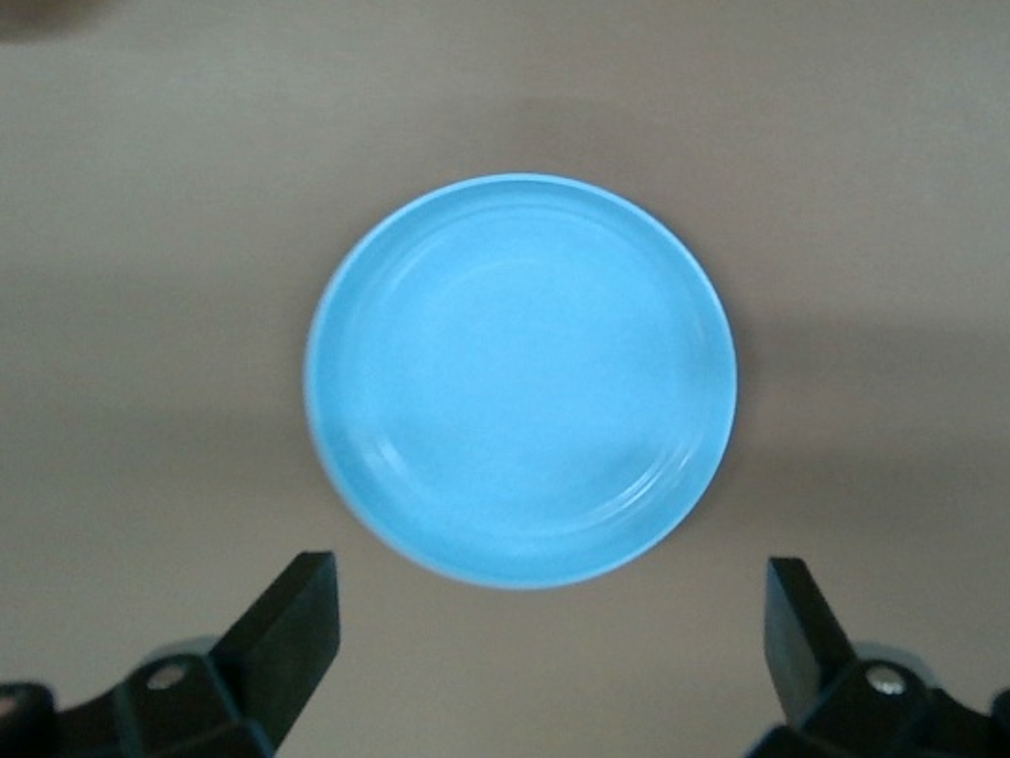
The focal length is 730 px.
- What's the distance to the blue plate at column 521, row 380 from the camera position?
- It's about 35.6 cm away.
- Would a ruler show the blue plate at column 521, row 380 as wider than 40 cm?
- No.
